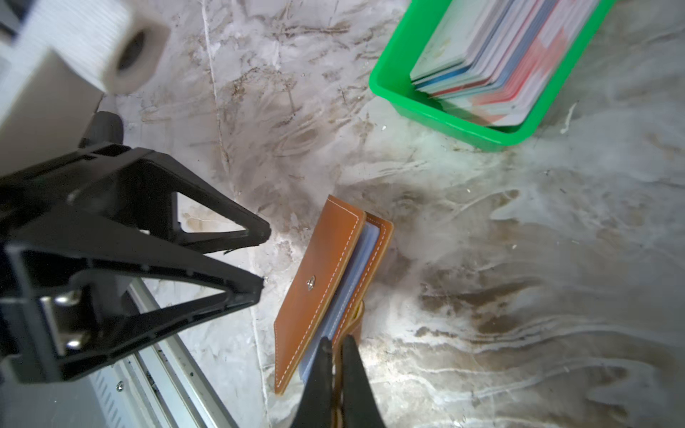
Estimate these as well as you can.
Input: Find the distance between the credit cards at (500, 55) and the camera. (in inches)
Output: Its depth is about 4.9in.
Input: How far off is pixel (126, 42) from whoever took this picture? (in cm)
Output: Maybe 9.5cm.
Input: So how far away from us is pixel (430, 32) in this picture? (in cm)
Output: The camera is 16.7cm from pixel (430, 32).
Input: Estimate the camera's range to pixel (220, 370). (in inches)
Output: Its depth is about 8.8in.
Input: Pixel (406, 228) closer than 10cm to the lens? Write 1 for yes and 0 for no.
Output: 0
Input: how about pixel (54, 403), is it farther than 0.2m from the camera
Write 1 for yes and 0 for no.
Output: 1
